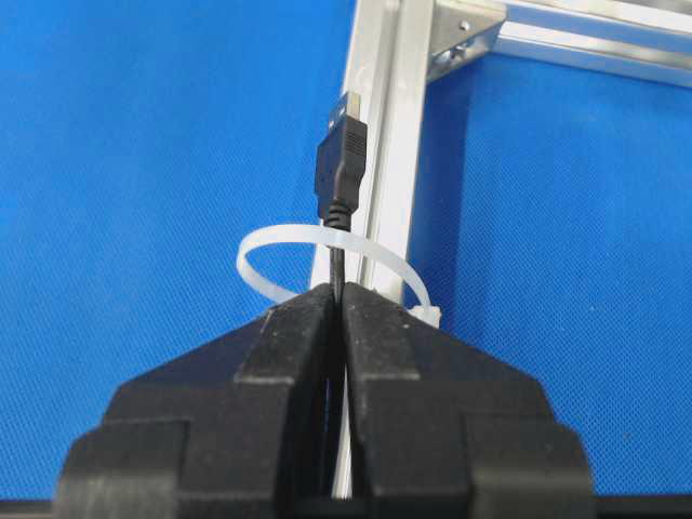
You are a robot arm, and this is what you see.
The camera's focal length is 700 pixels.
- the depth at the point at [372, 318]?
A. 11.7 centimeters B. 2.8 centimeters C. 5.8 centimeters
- A
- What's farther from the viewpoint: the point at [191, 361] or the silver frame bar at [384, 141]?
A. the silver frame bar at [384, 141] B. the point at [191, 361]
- A
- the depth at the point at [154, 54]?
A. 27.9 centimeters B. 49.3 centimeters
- A
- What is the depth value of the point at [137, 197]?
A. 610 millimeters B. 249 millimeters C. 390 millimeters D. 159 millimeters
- B
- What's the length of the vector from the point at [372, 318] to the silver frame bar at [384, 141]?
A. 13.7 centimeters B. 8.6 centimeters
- A
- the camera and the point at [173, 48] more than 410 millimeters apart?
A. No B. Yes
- A
